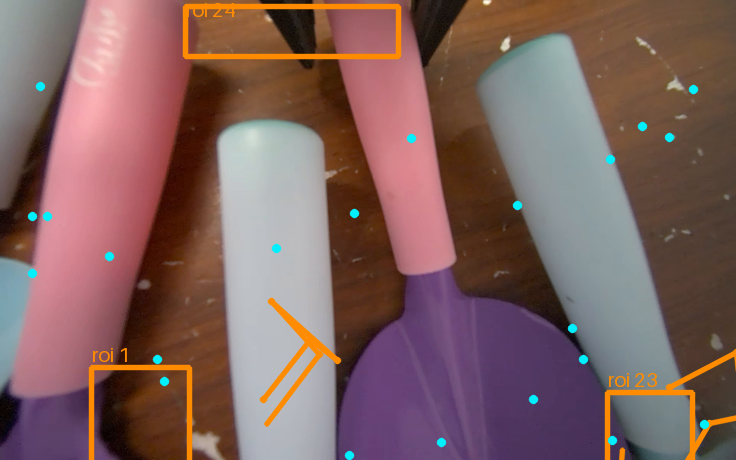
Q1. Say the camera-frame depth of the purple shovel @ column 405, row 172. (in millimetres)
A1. 69 mm

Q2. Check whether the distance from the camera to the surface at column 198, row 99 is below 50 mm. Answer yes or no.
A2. no

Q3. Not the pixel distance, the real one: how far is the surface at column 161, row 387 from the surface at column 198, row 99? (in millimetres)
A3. 88 mm

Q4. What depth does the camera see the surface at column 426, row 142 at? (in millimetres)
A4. 71 mm

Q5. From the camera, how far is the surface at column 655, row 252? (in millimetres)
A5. 89 mm

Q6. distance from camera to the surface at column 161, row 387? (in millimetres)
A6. 72 mm

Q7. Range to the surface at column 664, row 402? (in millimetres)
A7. 65 mm

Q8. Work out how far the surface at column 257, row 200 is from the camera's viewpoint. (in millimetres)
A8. 64 mm

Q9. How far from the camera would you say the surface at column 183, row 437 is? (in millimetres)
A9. 69 mm

